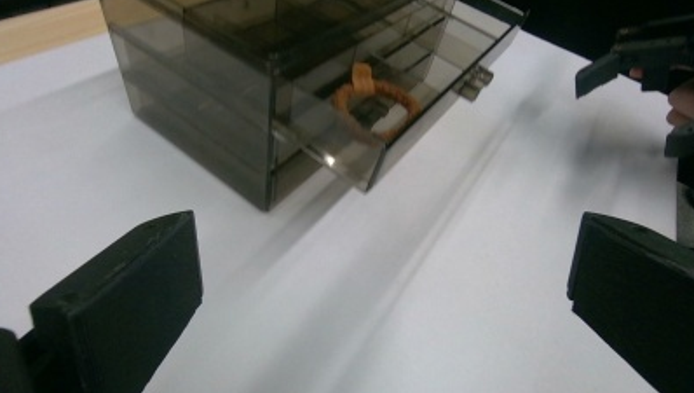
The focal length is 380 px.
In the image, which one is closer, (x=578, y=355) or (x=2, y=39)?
(x=578, y=355)

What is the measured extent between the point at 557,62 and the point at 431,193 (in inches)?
12.84

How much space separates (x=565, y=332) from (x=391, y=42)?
0.23 m

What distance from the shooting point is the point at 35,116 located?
0.863 ft

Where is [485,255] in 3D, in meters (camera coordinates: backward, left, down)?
(-0.266, -0.098, 0.042)

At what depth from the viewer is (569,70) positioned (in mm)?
473

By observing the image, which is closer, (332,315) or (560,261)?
(332,315)

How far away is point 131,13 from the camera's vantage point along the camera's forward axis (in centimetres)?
20.5

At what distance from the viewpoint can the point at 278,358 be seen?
0.647ft

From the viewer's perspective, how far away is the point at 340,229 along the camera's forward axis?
0.26 m

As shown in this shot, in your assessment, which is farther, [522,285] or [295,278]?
[522,285]

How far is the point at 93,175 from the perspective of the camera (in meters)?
0.24

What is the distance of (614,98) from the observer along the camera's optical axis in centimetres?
45.2

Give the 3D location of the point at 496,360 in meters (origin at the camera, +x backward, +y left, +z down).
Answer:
(-0.219, -0.087, 0.096)

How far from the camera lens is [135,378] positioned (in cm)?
6.7

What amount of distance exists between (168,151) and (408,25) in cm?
19.5

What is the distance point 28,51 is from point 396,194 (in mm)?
345

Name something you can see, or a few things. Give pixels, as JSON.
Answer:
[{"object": "orange ring", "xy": [377, 107]}]
